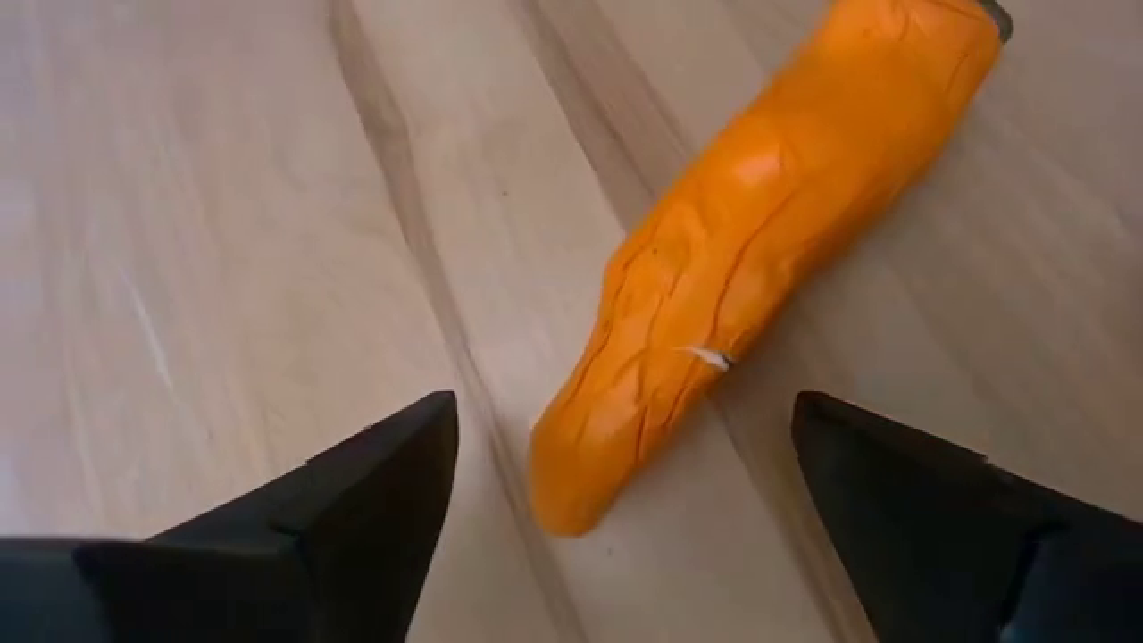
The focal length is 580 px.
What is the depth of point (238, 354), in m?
0.137
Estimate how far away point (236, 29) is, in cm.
16.5
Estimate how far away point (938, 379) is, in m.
0.113
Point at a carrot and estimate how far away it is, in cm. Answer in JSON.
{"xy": [799, 175], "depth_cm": 9.5}
